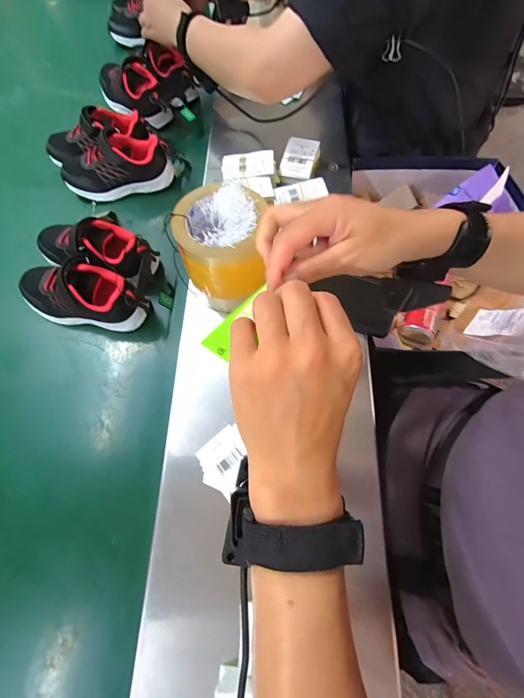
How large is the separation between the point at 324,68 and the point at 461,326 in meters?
0.428

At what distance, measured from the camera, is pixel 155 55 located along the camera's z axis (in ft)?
1.964

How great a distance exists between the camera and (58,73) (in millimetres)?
700

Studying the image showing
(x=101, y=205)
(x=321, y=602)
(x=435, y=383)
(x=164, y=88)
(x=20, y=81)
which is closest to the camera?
(x=321, y=602)

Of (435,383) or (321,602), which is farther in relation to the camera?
(435,383)

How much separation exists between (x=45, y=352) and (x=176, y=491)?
0.879 ft

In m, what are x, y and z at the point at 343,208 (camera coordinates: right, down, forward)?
(0.055, -0.096, 0.218)

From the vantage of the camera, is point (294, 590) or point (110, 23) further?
point (110, 23)

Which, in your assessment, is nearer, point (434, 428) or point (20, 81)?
point (434, 428)

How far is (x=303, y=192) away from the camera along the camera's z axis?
18.45 inches

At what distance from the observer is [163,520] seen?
34.4 centimetres

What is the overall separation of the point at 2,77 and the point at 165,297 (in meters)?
0.711

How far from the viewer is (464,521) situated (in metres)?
0.252

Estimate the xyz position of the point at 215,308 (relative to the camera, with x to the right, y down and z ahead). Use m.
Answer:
(-0.062, -0.054, 0.426)

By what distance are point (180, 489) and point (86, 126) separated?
568 millimetres

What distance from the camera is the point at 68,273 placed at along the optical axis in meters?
0.414

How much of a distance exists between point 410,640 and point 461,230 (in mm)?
391

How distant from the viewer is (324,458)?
17.6 centimetres

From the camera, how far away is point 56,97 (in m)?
0.683

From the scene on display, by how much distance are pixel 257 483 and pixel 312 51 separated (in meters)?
0.518

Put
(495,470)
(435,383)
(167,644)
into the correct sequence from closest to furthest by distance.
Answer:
(495,470)
(167,644)
(435,383)

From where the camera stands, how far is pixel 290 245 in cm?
22.3

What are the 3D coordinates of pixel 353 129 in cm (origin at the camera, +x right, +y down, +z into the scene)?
(17.0, -41.0, 59.5)
